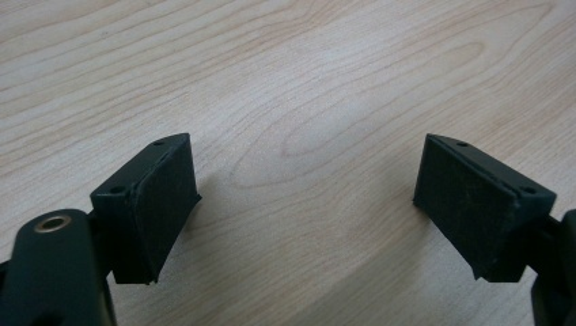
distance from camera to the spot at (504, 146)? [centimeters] about 11.3 cm
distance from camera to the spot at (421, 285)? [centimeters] about 9.3 cm
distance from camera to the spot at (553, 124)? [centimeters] about 11.7 cm
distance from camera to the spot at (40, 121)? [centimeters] about 11.8 cm
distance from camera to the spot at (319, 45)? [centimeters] about 13.2 cm
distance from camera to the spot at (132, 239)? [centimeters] about 6.3 cm
